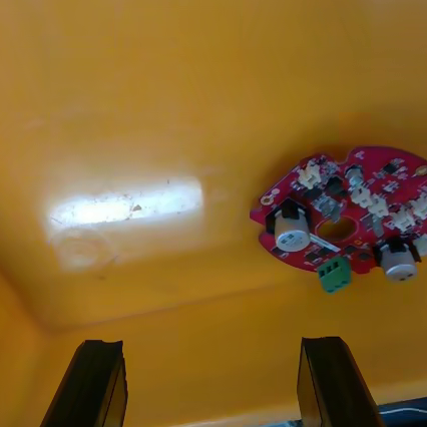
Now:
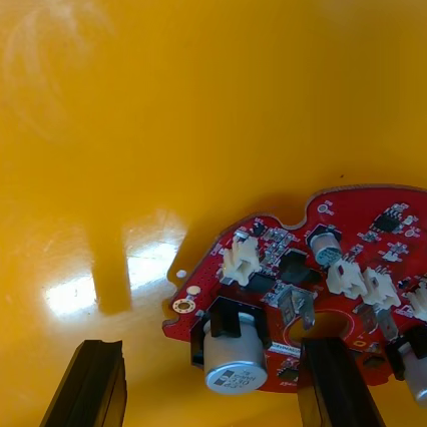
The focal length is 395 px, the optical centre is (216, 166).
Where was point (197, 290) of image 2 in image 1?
[278, 191]
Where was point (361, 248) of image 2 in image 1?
[373, 181]
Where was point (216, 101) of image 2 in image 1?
[311, 88]
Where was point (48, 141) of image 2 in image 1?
[219, 97]
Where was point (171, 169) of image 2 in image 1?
[278, 122]
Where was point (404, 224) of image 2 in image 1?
[399, 170]
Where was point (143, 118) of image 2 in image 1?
[271, 92]
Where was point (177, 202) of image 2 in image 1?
[276, 141]
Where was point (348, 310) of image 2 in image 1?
[357, 218]
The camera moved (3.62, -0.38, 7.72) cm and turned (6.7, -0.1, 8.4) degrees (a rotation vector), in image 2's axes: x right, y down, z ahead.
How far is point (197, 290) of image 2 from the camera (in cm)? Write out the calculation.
In image 1: (278, 191)
Lens distortion: small
With the camera's turn undone = (278, 191) rotated by (-6.7, 0.1, -8.4) degrees = (286, 228)
Parallax in x = 286 − 197 = 89 px
Pixels from centre = 286 − 216 = 70 px
Depth = (focal length × move right − pixels from centre × move ahead) ÷ parallax = (395 × 3.62 − 70 × 7.72) ÷ 89 = (1429.9 − 540.4) ÷ 89 = 889.5 ÷ 89 = 10.0 cm
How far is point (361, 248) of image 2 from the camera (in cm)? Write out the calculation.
In image 1: (373, 181)
Lens distortion: small
With the camera's turn undone = (373, 181) rotated by (-6.7, 0.1, -8.4) degrees = (379, 204)
Parallax in y = 204 − 248 = -44 px
Pixels from centre = 204 − 166 = 38 px
Depth = (focal length × move down − pixels from centre × move ahead) ÷ parallax = (395 × (-0.38) − 38 × 7.72) ÷ (-44) = (-150.1 − 293.36) ÷ (-44) = -443.46 ÷ (-44) = 10.1 cm
